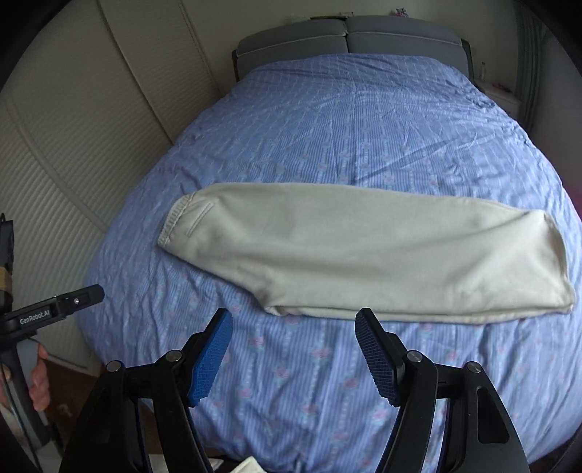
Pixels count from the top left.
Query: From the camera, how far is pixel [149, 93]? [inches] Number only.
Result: 43.2
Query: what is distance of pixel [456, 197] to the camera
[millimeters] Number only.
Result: 347
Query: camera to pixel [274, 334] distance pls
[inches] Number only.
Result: 12.7
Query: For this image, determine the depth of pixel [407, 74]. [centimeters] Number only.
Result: 79.3
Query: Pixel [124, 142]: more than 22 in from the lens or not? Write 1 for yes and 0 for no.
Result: 1
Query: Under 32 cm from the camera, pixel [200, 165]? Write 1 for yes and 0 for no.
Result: 0
